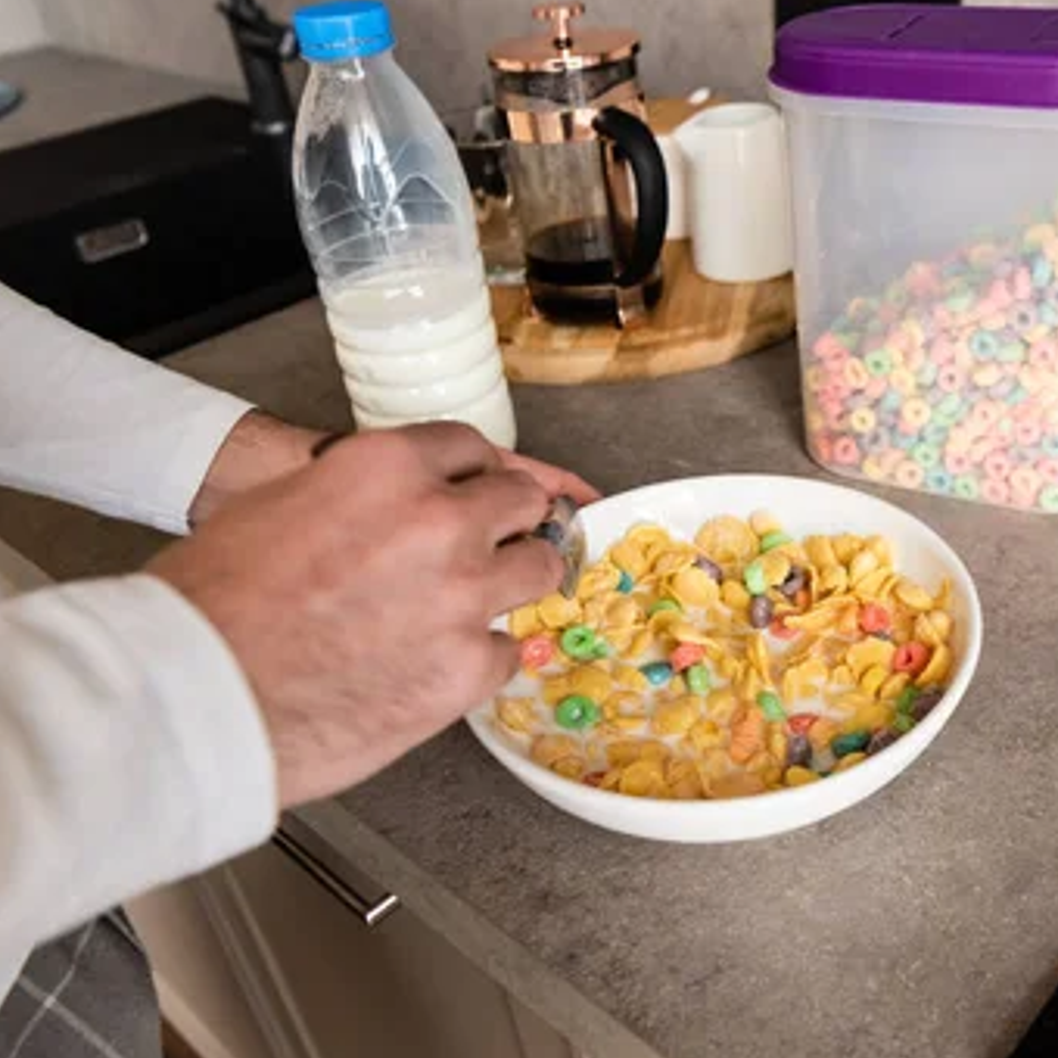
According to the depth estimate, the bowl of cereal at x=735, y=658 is 69.4 cm from the camera.
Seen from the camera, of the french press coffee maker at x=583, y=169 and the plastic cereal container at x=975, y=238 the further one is the french press coffee maker.
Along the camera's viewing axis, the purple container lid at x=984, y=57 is 66.8 cm out.
